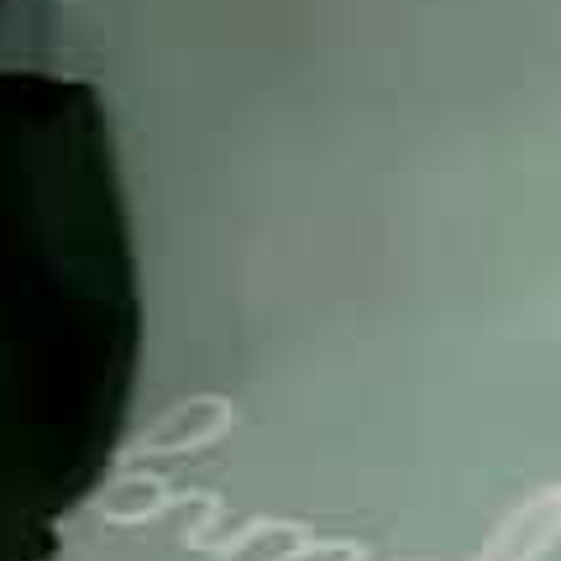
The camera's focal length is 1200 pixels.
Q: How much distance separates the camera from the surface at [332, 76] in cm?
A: 20.0 cm
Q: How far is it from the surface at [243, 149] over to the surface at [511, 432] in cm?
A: 6.9 cm
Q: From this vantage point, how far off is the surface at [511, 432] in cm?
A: 21.6 cm
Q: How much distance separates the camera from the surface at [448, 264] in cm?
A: 20.6 cm
